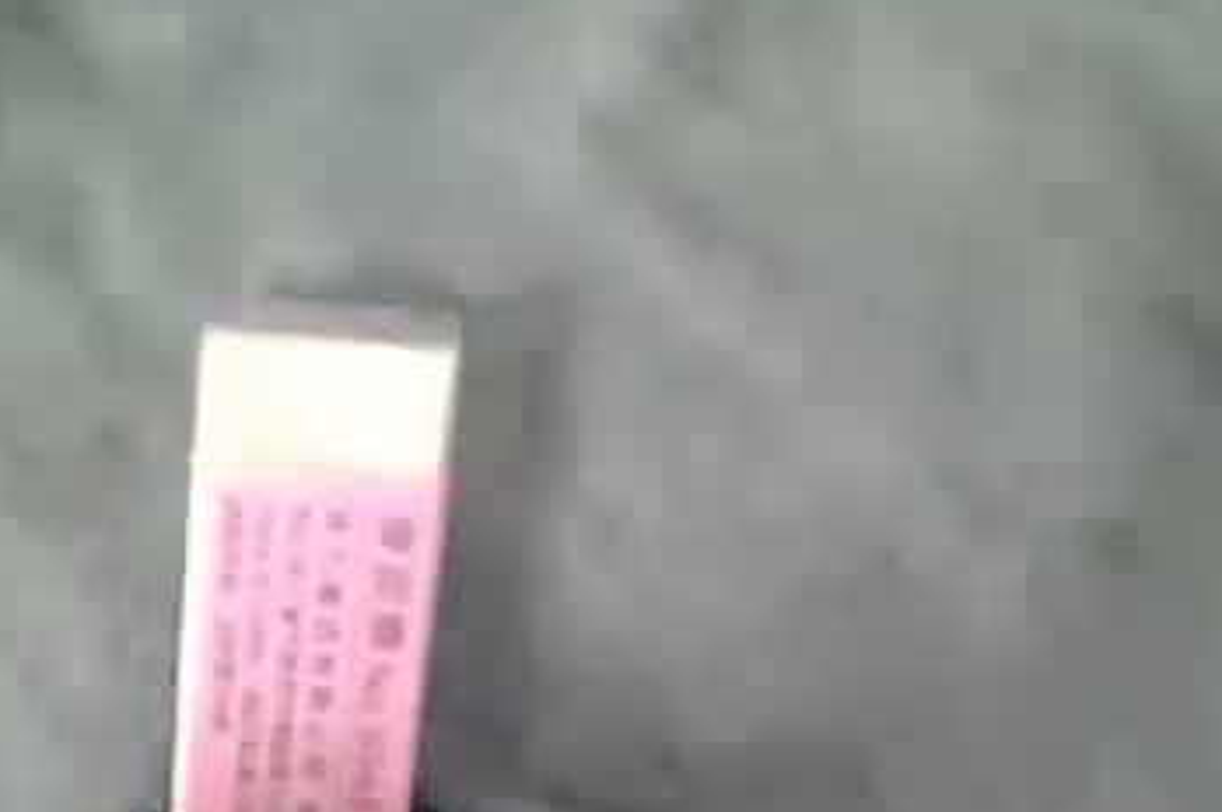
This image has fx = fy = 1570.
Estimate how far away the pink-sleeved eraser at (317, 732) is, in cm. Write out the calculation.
True size ≈ 1.6 cm
Endpoints: (178, 721), (418, 741)
Apparent size = √((418 − 178)² + (741 − 721)²) = 241 px
Depth = focal length × true size ÷ apparent size = 1570 × 1.6 ÷ 241 = 10.4 cm
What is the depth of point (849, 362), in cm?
10.8
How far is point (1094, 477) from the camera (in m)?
0.11
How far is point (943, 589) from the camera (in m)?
0.11
